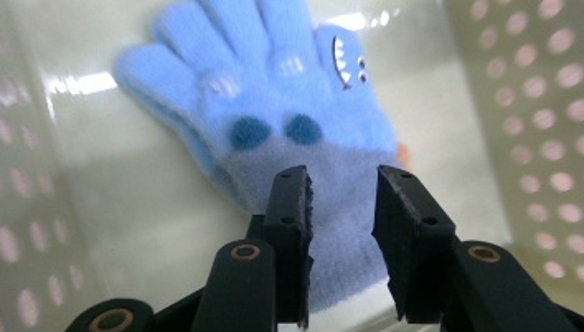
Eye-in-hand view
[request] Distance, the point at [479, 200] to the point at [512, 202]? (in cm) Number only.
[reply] 1.6
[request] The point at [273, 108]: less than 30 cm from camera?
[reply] Yes.
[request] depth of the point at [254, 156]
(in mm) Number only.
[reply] 120
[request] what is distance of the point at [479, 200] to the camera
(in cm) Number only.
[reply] 18.9
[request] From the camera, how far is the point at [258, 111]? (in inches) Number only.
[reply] 5.2
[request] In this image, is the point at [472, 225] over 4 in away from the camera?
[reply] Yes.
